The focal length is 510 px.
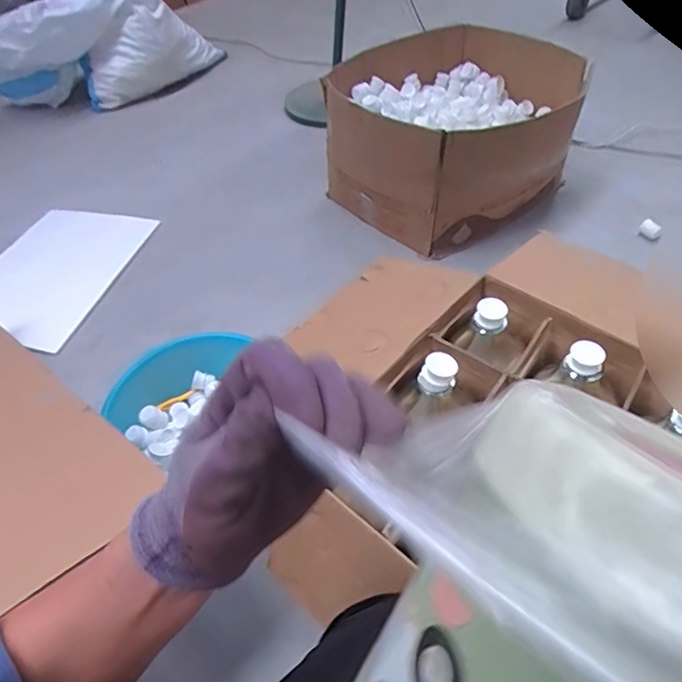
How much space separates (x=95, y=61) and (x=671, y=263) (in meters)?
2.084

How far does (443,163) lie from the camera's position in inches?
46.33

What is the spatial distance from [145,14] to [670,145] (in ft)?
5.822

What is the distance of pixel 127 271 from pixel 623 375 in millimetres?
1272

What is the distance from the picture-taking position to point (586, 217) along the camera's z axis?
58.05 inches

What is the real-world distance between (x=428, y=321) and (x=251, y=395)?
22.51 inches

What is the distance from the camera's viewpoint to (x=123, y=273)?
1.437 meters

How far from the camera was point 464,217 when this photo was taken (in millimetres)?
1287

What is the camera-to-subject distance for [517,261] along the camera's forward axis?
0.837 metres

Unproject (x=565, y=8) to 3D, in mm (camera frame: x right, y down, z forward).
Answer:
(1003, -1481, 2267)

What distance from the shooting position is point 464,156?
1.178 meters

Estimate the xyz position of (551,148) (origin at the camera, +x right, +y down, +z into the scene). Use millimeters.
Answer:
(526, -481, 1269)

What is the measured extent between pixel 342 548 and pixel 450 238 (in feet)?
2.965

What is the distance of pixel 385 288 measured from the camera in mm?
869

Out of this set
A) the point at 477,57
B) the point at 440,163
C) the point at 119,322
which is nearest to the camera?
the point at 440,163

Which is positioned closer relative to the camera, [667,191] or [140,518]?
[140,518]

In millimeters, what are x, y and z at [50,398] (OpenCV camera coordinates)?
(-417, 82, 729)

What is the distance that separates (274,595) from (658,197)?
1.456m

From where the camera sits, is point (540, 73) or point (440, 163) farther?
point (540, 73)

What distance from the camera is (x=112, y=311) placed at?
1.406m

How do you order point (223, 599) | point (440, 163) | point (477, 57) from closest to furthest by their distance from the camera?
point (223, 599), point (440, 163), point (477, 57)

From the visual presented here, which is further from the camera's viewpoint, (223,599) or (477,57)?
(477,57)

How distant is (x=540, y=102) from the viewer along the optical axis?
1.485m
